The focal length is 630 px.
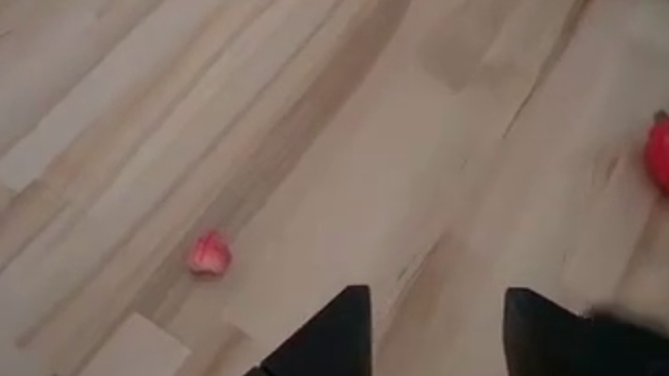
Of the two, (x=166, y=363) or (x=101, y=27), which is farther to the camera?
(x=101, y=27)

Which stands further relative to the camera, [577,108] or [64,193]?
[577,108]

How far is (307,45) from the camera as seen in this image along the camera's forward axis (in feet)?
1.551

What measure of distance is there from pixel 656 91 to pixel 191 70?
0.397m

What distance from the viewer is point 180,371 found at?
370mm

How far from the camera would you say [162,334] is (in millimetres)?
375

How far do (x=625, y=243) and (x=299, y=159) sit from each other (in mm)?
263

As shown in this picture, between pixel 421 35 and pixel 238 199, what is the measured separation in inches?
8.01

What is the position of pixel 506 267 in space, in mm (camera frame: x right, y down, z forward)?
(125, 57, 442)

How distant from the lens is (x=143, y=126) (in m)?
0.421

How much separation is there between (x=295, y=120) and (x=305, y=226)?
79 millimetres

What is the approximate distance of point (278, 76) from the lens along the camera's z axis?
457mm

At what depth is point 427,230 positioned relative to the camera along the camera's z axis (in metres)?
0.439

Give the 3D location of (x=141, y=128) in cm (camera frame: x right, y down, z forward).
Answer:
(-12.5, -3.9, 42.0)

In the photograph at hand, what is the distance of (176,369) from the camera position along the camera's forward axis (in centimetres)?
37.0

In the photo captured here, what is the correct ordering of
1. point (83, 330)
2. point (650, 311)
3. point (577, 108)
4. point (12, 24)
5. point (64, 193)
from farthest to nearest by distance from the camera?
point (577, 108) > point (650, 311) > point (12, 24) > point (64, 193) > point (83, 330)

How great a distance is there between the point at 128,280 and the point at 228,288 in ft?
0.194

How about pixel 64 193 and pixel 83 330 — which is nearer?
pixel 83 330

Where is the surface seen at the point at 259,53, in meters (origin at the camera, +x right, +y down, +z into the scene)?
(-0.053, -0.097, 0.461)

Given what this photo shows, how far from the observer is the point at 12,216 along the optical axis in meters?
0.382

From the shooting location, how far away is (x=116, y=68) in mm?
431

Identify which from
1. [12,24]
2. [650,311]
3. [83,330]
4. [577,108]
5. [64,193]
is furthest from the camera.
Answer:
[577,108]

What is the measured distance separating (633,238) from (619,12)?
222 millimetres
